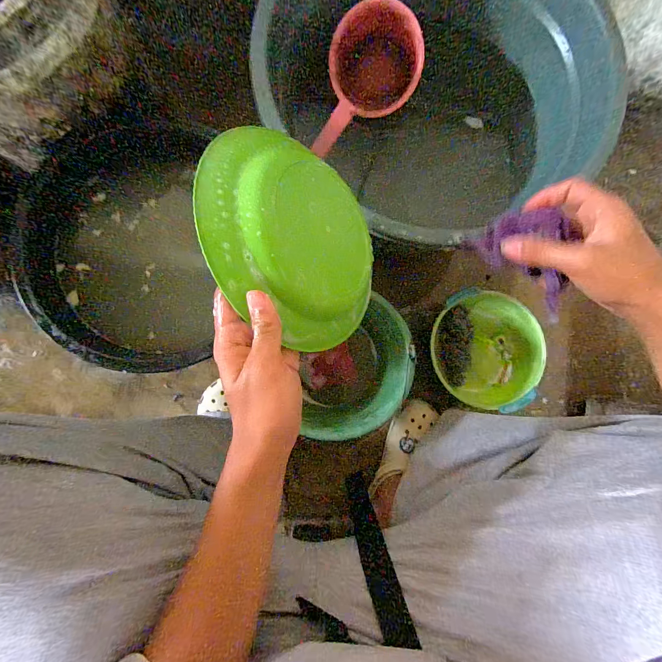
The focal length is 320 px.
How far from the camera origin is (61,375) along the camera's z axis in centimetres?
63.3

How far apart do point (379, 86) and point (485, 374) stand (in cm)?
53.3

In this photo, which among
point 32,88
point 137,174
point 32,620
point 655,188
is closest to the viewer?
point 32,620

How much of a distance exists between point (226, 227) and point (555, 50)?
62.6 centimetres

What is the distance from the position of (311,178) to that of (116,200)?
36.0 centimetres

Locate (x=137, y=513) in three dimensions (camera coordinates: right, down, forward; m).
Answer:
(-0.172, 0.162, 0.289)

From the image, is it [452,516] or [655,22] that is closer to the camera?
[452,516]

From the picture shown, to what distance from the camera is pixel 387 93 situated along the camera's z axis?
1.712ft

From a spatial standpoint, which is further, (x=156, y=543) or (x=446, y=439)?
(x=446, y=439)

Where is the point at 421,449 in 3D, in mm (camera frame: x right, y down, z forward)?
(149, 196, 536)

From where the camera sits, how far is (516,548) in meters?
0.319

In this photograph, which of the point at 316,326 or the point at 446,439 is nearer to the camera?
the point at 316,326

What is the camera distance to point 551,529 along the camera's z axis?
0.311 m

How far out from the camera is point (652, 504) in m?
0.282

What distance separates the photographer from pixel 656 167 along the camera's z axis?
80.6 cm

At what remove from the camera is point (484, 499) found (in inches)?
14.55

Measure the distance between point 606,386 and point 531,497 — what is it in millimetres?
424

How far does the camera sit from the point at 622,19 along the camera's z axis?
571 millimetres

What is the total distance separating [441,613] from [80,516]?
1.125 feet

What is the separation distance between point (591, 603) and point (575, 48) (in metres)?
0.709

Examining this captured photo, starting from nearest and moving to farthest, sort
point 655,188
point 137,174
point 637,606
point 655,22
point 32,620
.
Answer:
point 32,620
point 637,606
point 137,174
point 655,22
point 655,188

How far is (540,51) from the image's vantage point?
1.725 ft

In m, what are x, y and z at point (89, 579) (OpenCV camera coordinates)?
(-0.188, 0.193, 0.252)
